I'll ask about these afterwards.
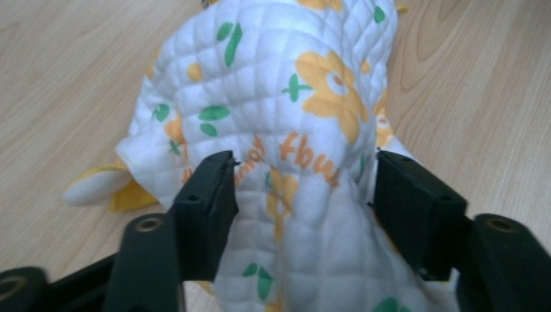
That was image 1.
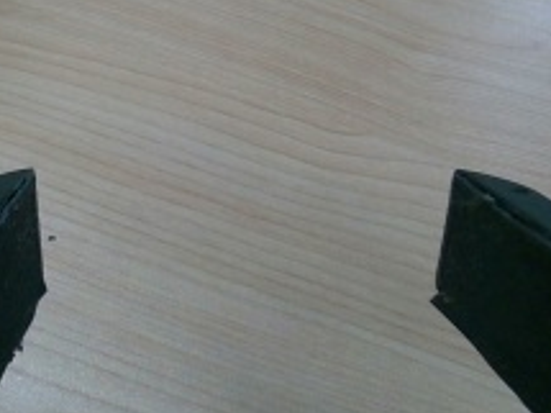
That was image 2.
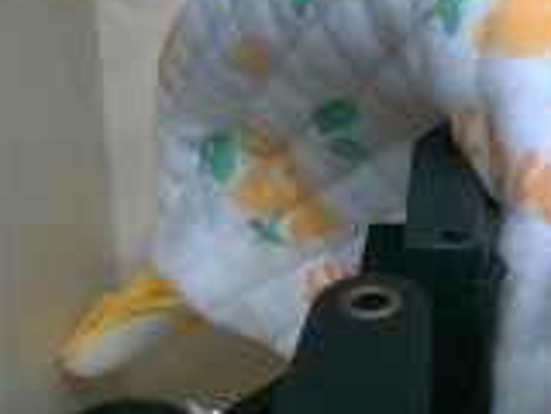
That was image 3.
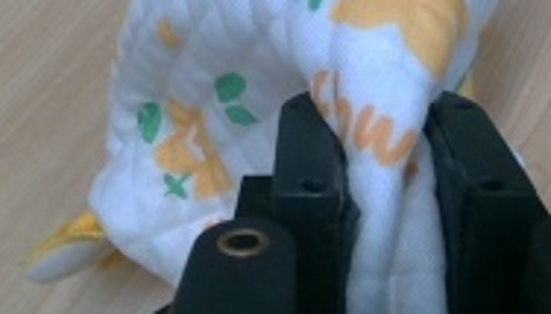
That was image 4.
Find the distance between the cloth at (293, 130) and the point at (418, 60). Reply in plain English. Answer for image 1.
The actual distance between the cloth at (293, 130) and the point at (418, 60) is close to 16.5 cm.
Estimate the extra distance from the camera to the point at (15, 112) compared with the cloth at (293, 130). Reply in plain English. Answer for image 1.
Behind the cloth at (293, 130), at a greater camera distance, sits the point at (15, 112), by 11.5 cm.
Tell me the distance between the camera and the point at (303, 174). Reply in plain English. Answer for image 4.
The camera is separated from the point at (303, 174) by 7.8 cm.
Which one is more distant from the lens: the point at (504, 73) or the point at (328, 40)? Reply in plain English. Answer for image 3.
Of the two, the point at (504, 73) and the point at (328, 40), the farther is the point at (328, 40).
